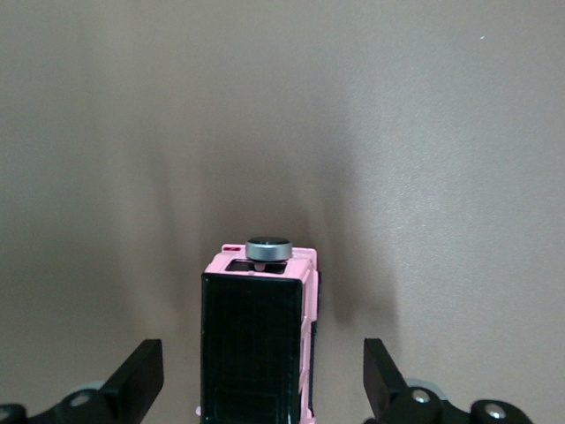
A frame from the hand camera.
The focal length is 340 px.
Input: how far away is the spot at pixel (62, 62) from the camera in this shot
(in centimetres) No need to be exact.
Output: roughly 20 centimetres
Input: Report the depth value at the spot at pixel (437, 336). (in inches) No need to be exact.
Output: roughly 7 inches
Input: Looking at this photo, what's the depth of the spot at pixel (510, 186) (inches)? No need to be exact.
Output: roughly 7 inches
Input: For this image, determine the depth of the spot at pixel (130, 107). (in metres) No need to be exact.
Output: roughly 0.20 metres
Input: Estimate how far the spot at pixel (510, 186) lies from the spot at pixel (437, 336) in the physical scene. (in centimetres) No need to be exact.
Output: roughly 9 centimetres
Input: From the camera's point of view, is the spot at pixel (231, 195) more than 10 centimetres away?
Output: yes
